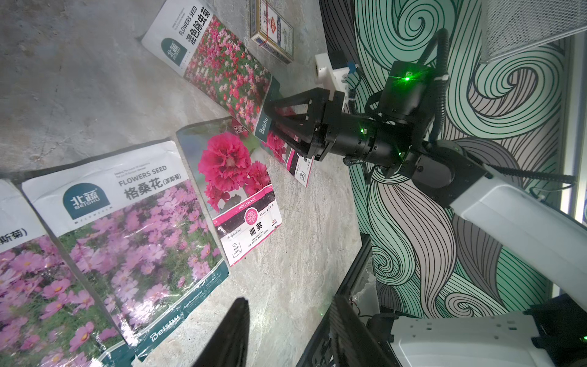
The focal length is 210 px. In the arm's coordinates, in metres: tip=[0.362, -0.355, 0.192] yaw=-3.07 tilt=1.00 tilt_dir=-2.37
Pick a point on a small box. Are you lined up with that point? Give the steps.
Small box: pixel (272, 31)
Spot straight below the gripper: (156, 253)
Error right in the picture ≈ 0.137 m
Error up in the picture ≈ 0.309 m
Picture right, in the arm's axes = (cos(yaw), sin(yaw)) = (cos(-3.07), sin(-3.07)) = (-0.997, -0.072)
Picture up, in the arm's axes = (-sin(yaw), cos(yaw)) = (0.072, -0.997)
Move = error right · picture right + error up · picture up = 0.137 · (-0.997, -0.072) + 0.309 · (0.072, -0.997) = (-0.114, -0.318) m
New position = tip + move = (0.362, -0.355) + (-0.114, -0.318) = (0.248, -0.673) m
Distance to move = √((-0.114)² + (-0.318)²) = 0.338 m
Lined up (within 0.02 m)? 0.338 ≥ 0.02, so no
